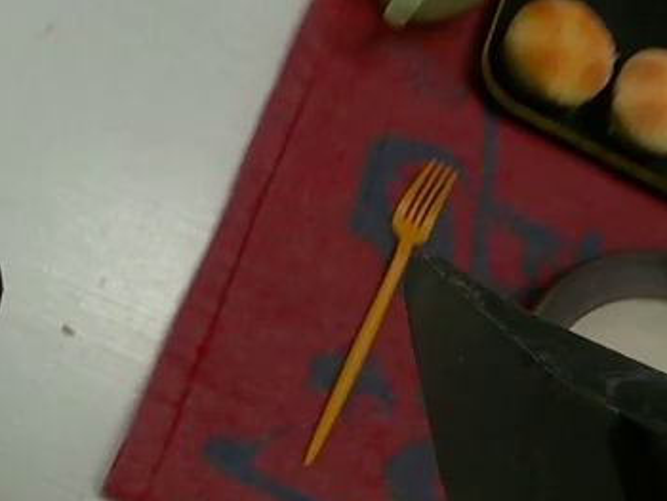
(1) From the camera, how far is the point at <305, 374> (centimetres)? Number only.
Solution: 39.4
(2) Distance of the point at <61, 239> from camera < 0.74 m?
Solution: yes
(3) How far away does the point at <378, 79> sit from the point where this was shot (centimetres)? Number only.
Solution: 44.7
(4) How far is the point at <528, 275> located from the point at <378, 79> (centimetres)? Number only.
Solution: 14.3
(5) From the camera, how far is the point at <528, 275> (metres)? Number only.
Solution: 0.451
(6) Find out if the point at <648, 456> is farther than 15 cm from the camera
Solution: no
